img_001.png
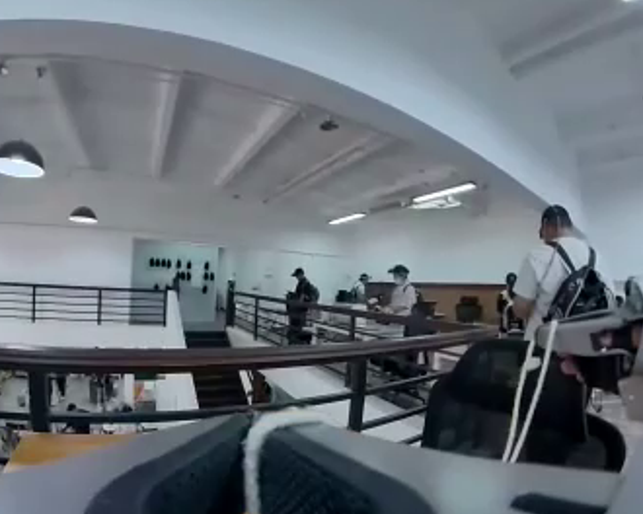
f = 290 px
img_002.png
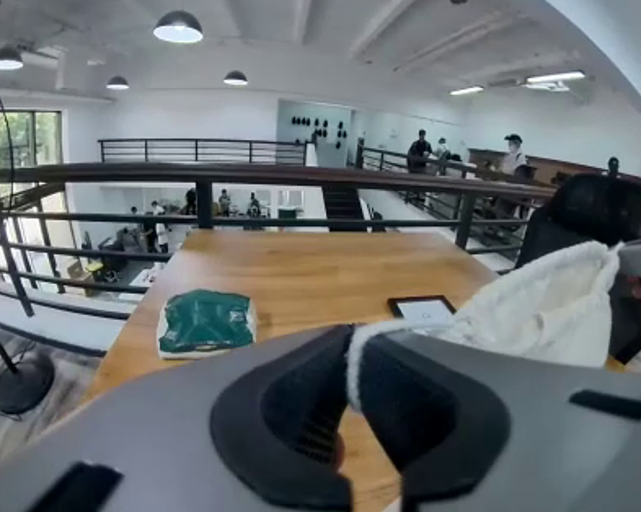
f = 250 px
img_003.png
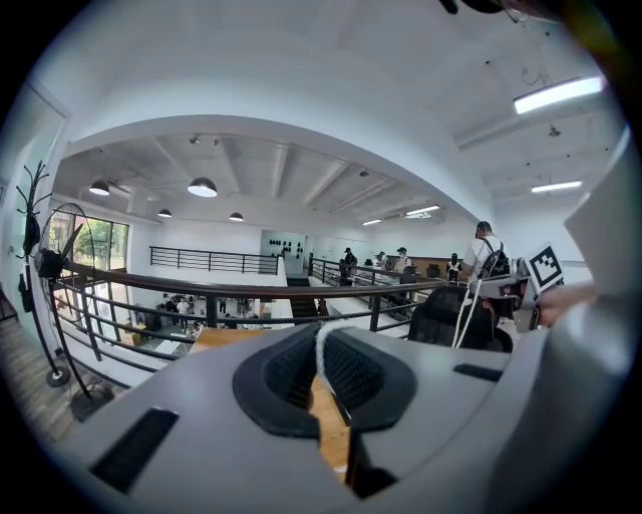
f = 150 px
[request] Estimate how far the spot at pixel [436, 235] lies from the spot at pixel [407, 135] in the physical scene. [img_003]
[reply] 458 cm
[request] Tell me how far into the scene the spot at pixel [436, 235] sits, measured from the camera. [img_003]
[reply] 461 cm
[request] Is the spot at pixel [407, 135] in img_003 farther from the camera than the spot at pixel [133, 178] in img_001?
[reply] No
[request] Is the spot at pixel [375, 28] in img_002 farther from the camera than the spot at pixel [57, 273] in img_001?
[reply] No
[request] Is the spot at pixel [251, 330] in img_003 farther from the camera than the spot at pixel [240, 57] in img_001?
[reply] No
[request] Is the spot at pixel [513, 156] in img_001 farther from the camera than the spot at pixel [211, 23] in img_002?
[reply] No
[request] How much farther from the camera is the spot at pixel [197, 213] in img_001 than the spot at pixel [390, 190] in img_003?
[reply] 170 cm
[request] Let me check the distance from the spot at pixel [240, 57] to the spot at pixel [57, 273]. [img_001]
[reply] 605 cm
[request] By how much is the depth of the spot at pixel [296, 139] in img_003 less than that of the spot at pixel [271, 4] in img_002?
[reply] 199 cm
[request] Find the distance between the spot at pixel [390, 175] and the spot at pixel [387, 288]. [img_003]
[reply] 118 cm
